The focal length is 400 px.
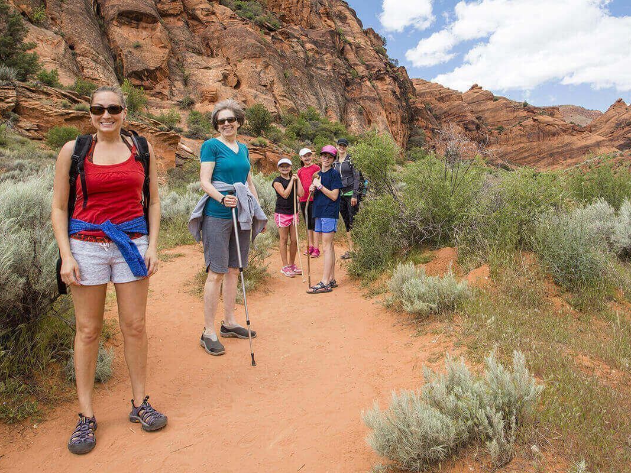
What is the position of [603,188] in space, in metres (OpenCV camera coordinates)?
(6.91, -1.16, 8.71)

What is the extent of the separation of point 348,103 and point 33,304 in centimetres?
4327

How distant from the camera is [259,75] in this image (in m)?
33.5

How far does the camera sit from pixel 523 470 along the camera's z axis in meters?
1.79

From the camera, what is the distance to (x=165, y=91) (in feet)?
96.8

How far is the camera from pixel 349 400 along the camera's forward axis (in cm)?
285

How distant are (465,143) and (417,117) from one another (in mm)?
57304

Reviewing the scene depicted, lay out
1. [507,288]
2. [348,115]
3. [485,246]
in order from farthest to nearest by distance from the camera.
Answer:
[348,115] → [485,246] → [507,288]

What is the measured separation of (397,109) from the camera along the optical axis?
50623 millimetres

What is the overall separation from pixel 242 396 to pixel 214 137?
7.80 feet

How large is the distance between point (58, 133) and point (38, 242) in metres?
15.2

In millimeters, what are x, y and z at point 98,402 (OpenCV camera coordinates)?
(-1530, 1193, 3089)

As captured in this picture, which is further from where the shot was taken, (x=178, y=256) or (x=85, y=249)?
(x=178, y=256)

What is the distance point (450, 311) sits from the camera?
3.79 metres

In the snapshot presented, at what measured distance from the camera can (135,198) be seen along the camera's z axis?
2585 mm

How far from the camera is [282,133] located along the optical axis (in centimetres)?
2896

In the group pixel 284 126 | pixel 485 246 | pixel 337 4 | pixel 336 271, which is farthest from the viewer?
pixel 337 4

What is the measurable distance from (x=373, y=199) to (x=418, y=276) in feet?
9.75

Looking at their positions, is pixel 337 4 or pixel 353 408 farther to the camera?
pixel 337 4

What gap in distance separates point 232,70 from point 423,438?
1378 inches

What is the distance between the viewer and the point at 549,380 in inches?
95.3

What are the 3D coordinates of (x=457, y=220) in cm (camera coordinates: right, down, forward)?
(217, -25, 579)

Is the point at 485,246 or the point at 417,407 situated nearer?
the point at 417,407
